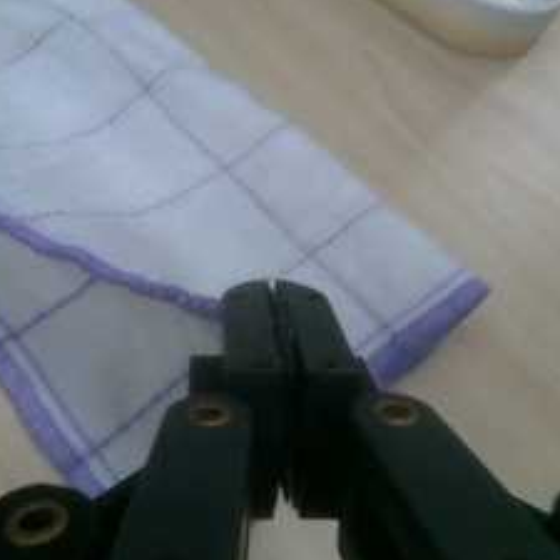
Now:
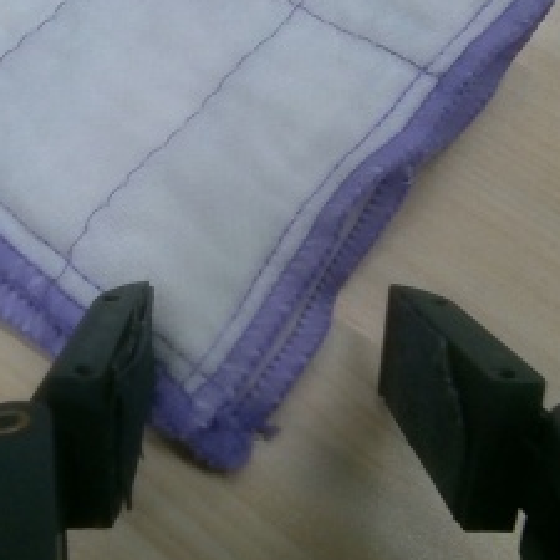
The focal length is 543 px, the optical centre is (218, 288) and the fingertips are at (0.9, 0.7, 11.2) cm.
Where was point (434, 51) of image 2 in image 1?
[393, 315]
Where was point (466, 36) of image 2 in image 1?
[416, 311]
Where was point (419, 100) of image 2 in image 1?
[375, 343]
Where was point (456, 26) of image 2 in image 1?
[411, 302]
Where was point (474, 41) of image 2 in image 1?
[420, 317]
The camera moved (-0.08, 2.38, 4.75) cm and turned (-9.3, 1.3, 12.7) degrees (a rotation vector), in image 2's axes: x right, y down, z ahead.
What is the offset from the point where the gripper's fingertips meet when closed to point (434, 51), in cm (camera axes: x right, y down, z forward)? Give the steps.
In image 1: (393, 315)
Lens distortion: small
Corrected for the turn = (393, 315) rotated by (9.3, -1.3, -12.7) degrees = (373, 189)
Parallax in y = 189 - 51 = 138 px
Pixels from centre = 189 - 288 = -99 px
Depth = (focal length * move down - pixels from centre * move ahead) / parallax = (543 * 2.38 - (-99) * 4.75) / 138 = (1292.34 - (-470.25)) / 138 = 1762.59 / 138 = 12.8 cm
Right of the camera = (x - centre x) * depth / focal length = (434 - 218) * 12.8 / 543 = 5.1 cm
Down from the camera = (y - centre y) * depth / focal length = (51 - 288) * 12.8 / 543 = -5.6 cm
Offset = (right, down, depth) - fingertips = (5.1, -5.6, 12.8) - (0.9, 0.7, 11.2) = (4.2, -6.3, 1.6) cm
Is that point where the fingertips would close? no
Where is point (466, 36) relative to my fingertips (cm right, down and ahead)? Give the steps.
In image 1: (416, 311)
Lens distortion: small
Corrected for the turn = (416, 311) rotated by (9.3, -1.3, -12.7) degrees = (395, 180)
Parallax in y = 180 - 36 = 144 px
Pixels from centre = 180 - 288 = -108 px
Depth = (focal length * move down - pixels from centre * move ahead) / parallax = (543 * 2.38 - (-108) * 4.75) / 144 = (1292.34 - (-513)) / 144 = 1805.34 / 144 = 12.5 cm
Right of the camera = (x - centre x) * depth / focal length = (466 - 218) * 12.5 / 543 = 5.7 cm
Down from the camera = (y - centre y) * depth / focal length = (36 - 288) * 12.5 / 543 = -5.8 cm
Offset = (right, down, depth) - fingertips = (5.7, -5.8, 12.5) - (0.9, 0.7, 11.2) = (4.8, -6.5, 1.3) cm
Is that point where the fingertips would close? no
